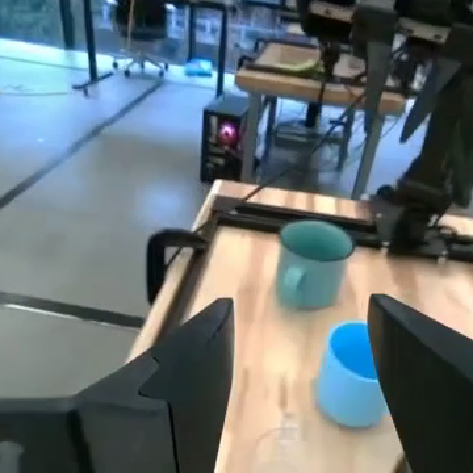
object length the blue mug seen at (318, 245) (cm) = 13.2
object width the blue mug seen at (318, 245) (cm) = 9.2
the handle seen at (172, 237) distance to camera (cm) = 68.1
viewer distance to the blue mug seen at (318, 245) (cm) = 64.1
